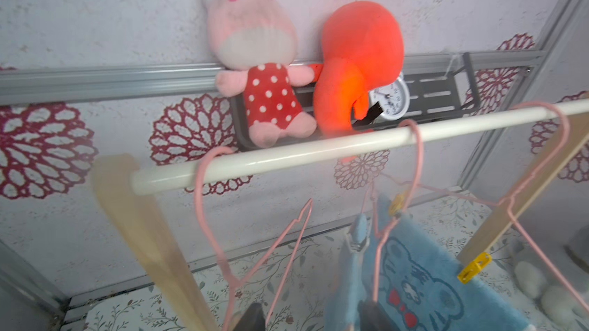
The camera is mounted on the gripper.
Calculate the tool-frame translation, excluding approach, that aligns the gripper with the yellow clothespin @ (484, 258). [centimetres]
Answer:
21.4 cm to the right, then 13.1 cm down
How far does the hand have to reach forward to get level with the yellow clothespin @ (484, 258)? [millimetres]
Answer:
162 mm
